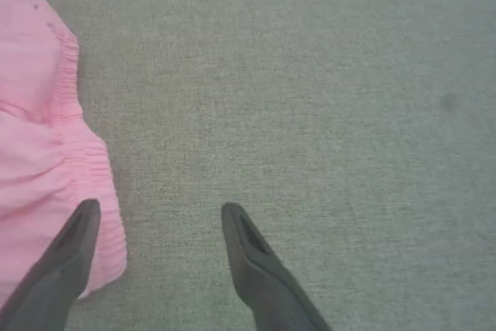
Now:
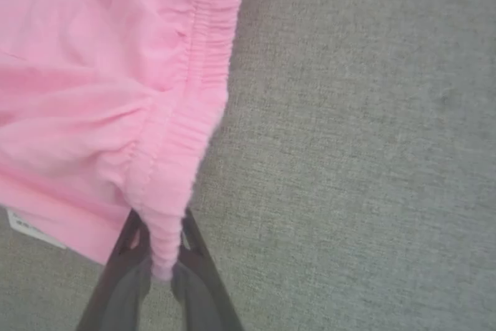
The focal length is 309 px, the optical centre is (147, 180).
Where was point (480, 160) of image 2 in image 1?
[198, 190]
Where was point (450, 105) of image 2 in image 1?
[167, 150]
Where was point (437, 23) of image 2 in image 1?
[147, 89]
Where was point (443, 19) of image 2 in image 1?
[152, 85]
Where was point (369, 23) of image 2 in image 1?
[96, 98]
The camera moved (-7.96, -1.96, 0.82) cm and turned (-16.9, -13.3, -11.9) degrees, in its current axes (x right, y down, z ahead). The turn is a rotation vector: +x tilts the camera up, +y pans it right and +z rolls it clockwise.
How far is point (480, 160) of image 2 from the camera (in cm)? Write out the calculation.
In image 1: (198, 190)
Lens distortion: too large to triangulate
Depth ≈ 12.2 cm
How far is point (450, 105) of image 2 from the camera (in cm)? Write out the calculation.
In image 1: (167, 150)
Lens distortion: too large to triangulate
Depth ≈ 12.8 cm
